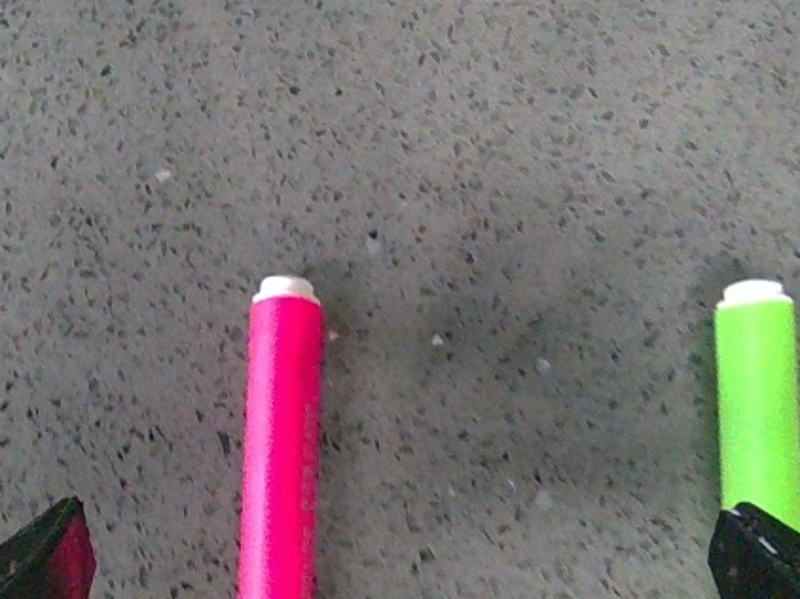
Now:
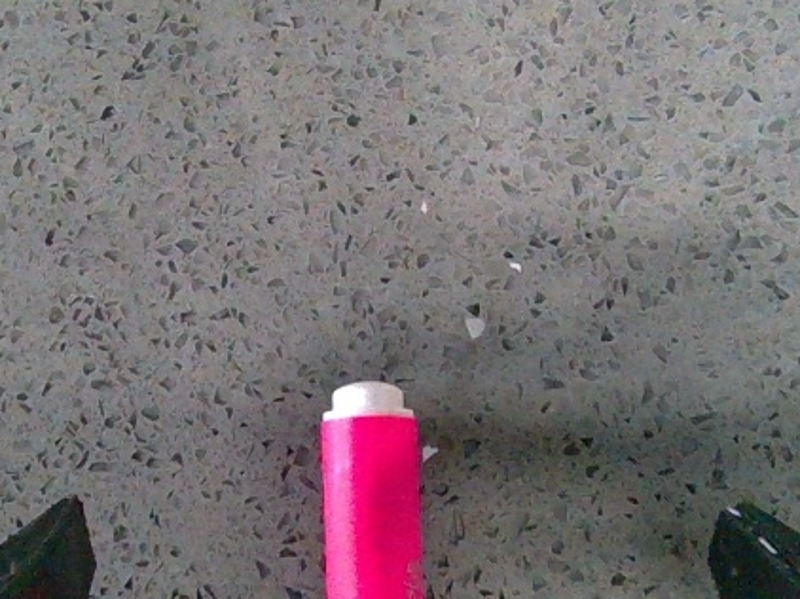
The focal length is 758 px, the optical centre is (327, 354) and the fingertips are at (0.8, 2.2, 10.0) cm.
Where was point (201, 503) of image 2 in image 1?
[157, 365]
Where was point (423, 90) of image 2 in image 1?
[348, 70]
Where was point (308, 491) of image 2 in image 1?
[238, 360]
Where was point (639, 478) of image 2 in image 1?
[485, 363]
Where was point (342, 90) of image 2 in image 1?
[288, 66]
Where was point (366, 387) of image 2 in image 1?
[286, 279]
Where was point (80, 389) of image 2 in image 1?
[70, 276]
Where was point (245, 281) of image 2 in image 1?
[203, 203]
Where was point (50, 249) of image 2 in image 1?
[54, 170]
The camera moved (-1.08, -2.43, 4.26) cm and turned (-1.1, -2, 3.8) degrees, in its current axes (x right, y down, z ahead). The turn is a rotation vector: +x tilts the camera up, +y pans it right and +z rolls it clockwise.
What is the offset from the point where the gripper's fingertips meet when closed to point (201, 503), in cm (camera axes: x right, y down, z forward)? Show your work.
In image 1: (157, 365)
Lens distortion: small
Without the rotation = (157, 365) rotated by (1.1, 2, -3.8) degrees = (185, 361)
Shift in y = 361 − 503 = -142 px
Pixels from centre = 361 − 354 = 7 px
Depth = (focal length × move down − pixels from centre × move ahead) / shift = (758 × (-2.43) − 7 × 4.26) / (-142) = (-1841.94 − 29.82) / (-142) = -1871.76 / (-142) = 13.2 cm
Right of the camera = (x − centre x) × depth / focal length = (201 − 327) × 13.2 / 758 = -2.2 cm
Down from the camera = (y − centre y) × depth / focal length = (503 − 354) × 13.2 / 758 = 2.6 cm
From the fingertips = (right, down, depth) − fingertips = (-2.2, 2.6, 13.2) − (0.8, 2.2, 10.0) = (-3.0, 0.4, 3.2) cm
Would closing now pinch that exact spot? no
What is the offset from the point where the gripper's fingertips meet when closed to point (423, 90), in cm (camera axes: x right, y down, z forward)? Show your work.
In image 1: (348, 70)
Lens distortion: small
Without the rotation = (348, 70) rotated by (1.1, 2, -3.8) degrees = (355, 51)
Shift in x = 355 − 423 = -68 px
Pixels from centre = 355 − 327 = 28 px
Depth = (focal length × move right − pixels from centre × move ahead) / shift = (758 × (-1.08) − 28 × 4.26) / (-68) = (-818.64 − 119.28) / (-68) = -937.92 / (-68) = 13.8 cm
Right of the camera = (x − centre x) × depth / focal length = (423 − 327) × 13.8 / 758 = 1.7 cm
Down from the camera = (y − centre y) × depth / focal length = (90 − 354) × 13.8 / 758 = -4.8 cm
From the fingertips = (right, down, depth) − fingertips = (1.7, -4.8, 13.8) − (0.8, 2.2, 10.0) = (0.9, -7.0, 3.8) cm
Would closing now pinch that exact spot? no
